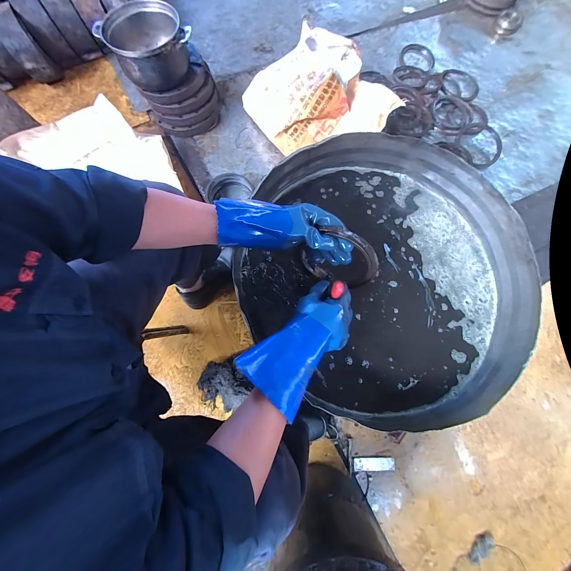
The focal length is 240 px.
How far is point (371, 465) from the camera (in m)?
0.693
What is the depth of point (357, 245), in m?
0.418
